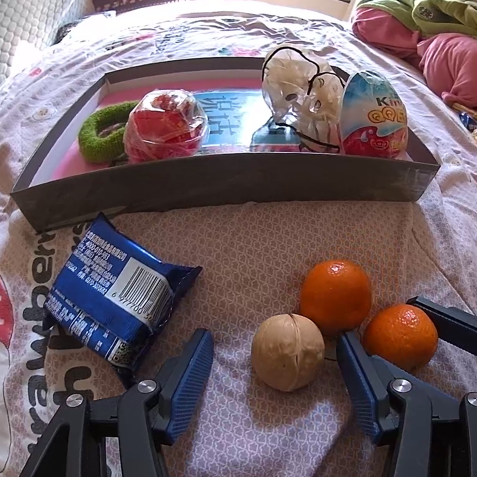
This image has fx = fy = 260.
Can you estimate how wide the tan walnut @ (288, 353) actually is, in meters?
~0.03 m
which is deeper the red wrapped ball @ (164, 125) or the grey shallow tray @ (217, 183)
the grey shallow tray
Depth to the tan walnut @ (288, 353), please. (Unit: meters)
~0.10 m
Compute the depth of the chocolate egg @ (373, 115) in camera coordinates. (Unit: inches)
~5 in
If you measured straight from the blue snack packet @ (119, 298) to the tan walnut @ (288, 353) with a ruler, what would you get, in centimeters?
~7 cm
